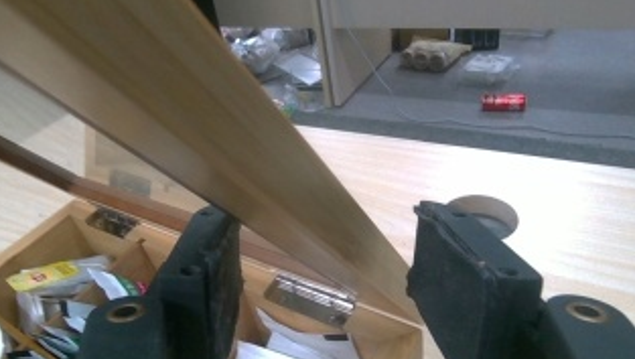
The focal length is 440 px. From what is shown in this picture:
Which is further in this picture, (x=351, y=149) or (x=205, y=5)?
(x=205, y=5)

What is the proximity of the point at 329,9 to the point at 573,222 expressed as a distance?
1.430 m

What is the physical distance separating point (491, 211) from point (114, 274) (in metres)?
0.257

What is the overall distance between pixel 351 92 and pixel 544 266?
1.617m

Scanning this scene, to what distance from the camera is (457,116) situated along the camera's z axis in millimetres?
1607

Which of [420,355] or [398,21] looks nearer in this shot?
[420,355]

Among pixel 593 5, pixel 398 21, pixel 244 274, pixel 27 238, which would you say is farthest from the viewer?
pixel 398 21

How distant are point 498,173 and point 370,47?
1.651 meters

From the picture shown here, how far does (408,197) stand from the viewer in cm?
34.3

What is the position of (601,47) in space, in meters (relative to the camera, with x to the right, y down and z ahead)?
(1.140, -0.529, 1.878)

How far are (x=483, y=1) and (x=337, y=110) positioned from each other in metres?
0.616

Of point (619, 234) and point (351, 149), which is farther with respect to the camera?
point (351, 149)

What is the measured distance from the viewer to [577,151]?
137.1cm

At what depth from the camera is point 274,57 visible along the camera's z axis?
7.144 ft

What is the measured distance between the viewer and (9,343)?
0.181 meters

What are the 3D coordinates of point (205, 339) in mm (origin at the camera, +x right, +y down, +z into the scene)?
(-19, 27, 72)

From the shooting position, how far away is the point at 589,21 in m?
1.356

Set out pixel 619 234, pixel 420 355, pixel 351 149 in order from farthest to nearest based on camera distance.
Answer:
1. pixel 351 149
2. pixel 619 234
3. pixel 420 355

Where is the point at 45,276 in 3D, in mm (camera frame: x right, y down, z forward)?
(-146, 52, 224)

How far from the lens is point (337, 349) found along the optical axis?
175 mm

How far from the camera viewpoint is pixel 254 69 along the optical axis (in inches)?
84.12

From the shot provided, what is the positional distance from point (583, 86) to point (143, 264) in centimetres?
181.3

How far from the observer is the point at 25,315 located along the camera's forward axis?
0.721ft
